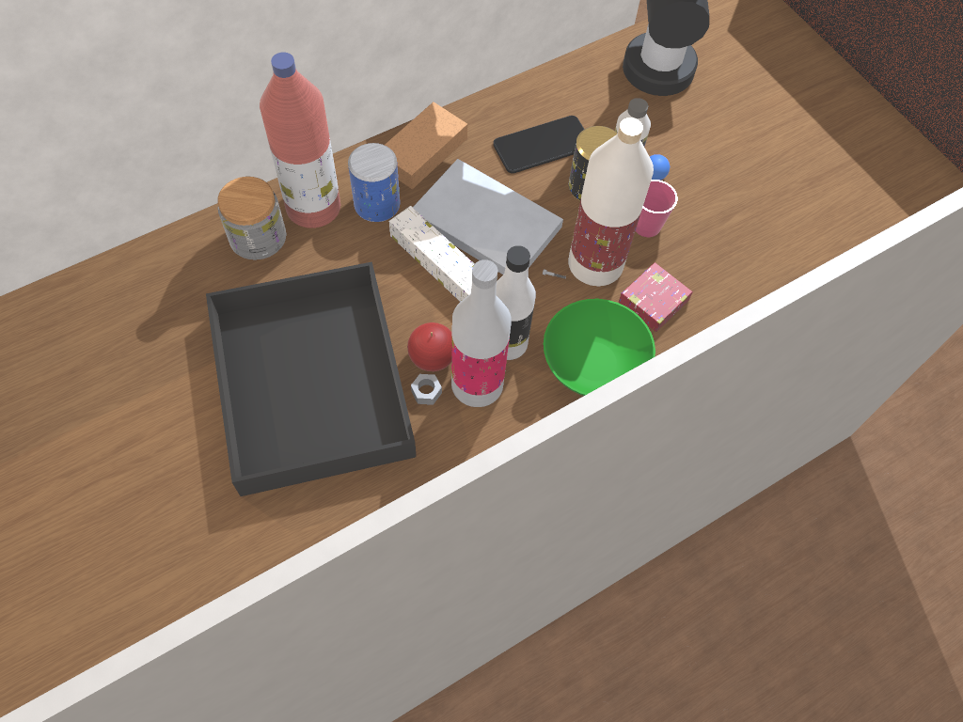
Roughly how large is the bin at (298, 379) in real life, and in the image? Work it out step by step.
Real size ≈ 25.2 cm
Edges: (220, 395), (395, 360)
Size in the image = sqrt((395 - 220)^2 + (395 - 360)^2) = 178 px
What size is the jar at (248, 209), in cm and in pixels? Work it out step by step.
Real size ≈ 12.6 cm
Edges: (238, 177), (265, 258)
Size in the image = sqrt((265 - 238)^2 + (258 - 177)^2) = 85 px
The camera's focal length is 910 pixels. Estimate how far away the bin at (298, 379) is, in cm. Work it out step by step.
Depth = focal length * real size / size in the image = 910 * 25.2 / 178 = 128.8 cm
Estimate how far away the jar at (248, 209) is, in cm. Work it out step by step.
Depth = focal length * real size / size in the image = 910 * 12.6 / 85 = 134.9 cm
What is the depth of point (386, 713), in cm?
174.7
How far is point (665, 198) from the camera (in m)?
1.441
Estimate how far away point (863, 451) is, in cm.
219.9
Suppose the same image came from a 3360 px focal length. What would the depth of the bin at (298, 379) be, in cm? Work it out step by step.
Depth = focal length * real size / size in the image = 3360 * 25.2 / 178 = 475.7 cm
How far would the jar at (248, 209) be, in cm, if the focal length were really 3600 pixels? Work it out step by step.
Depth = focal length * real size / size in the image = 3600 * 12.6 / 85 = 533.6 cm
